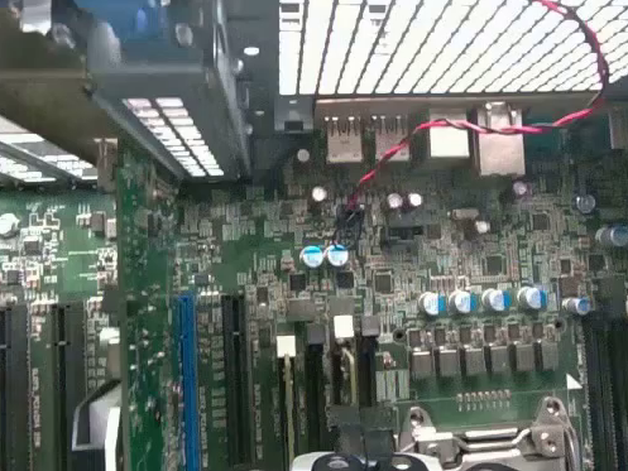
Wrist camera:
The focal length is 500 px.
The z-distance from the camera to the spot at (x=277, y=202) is 19.7 cm.
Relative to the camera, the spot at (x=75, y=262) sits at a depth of 19.0 cm.
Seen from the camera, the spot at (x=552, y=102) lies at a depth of 17.9 cm.
